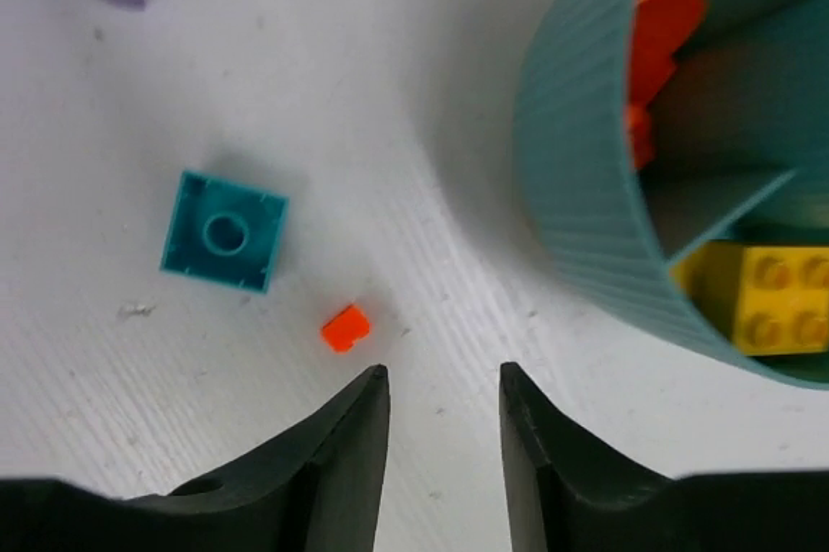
* **the yellow lego seen at [770, 299] approach depth from fingertips:** 2 cm
* **the yellow lego seen at [770, 299] left/right of gripper:** Right
